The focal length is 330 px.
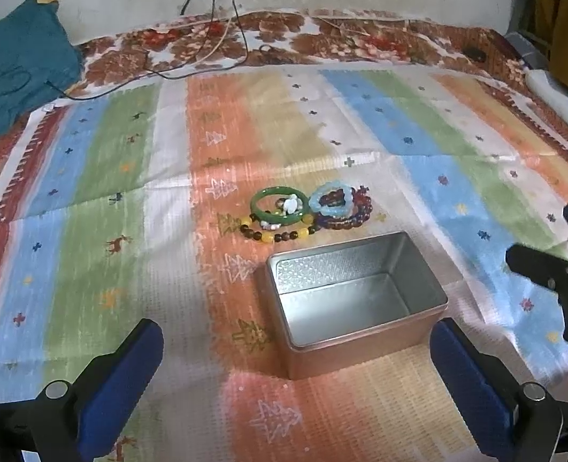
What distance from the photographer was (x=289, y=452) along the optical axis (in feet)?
0.70

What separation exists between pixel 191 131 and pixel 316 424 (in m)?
0.47

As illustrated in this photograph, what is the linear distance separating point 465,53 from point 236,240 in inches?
42.80

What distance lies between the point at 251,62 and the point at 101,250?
61.9 cm

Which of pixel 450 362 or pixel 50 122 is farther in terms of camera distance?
pixel 50 122

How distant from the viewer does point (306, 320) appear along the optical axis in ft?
1.01

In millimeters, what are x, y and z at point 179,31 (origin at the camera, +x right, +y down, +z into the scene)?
(-331, -622, 856)

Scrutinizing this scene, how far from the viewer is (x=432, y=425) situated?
0.22 meters

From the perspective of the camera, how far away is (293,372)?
25.5 centimetres

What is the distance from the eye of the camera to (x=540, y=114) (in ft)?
2.42

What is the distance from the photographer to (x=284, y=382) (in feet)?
0.87

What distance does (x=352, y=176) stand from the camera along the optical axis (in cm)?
46.1

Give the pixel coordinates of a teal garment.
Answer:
(13, 76)

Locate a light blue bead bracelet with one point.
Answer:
[318, 202]

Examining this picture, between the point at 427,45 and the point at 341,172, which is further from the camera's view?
the point at 427,45

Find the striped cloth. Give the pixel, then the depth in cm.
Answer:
[77,210], 39.4 cm

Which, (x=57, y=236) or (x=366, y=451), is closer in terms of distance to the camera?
(x=366, y=451)

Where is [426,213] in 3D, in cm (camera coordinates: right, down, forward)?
(19.3, -2.3, 41.7)

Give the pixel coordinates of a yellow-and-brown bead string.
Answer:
[275, 237]

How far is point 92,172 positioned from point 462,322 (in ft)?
1.79

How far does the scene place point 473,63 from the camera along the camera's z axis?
88.9cm

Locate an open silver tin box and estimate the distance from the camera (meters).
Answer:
(420, 323), 0.252 meters
